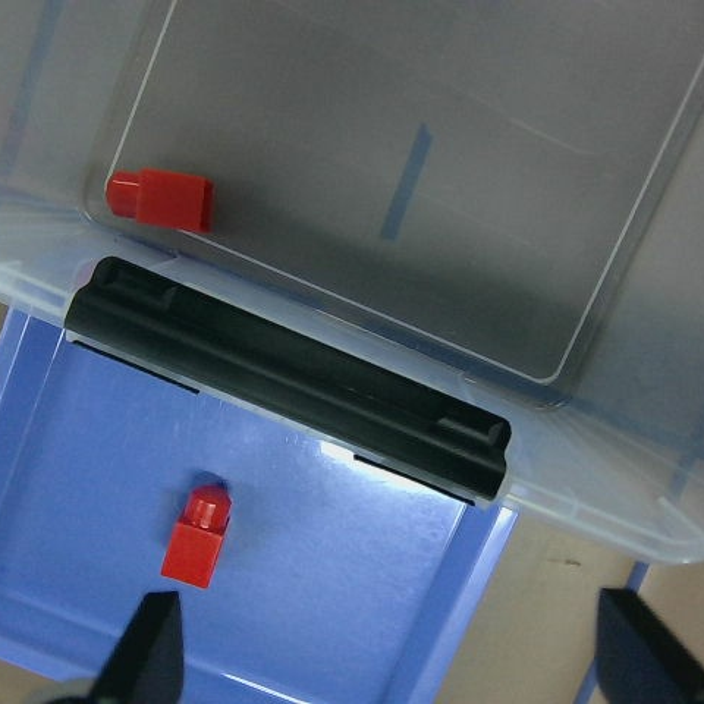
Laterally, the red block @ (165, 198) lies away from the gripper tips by eleven centimetres left.
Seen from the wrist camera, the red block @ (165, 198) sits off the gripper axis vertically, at twelve centimetres up.
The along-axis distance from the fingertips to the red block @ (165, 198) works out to twenty-four centimetres.
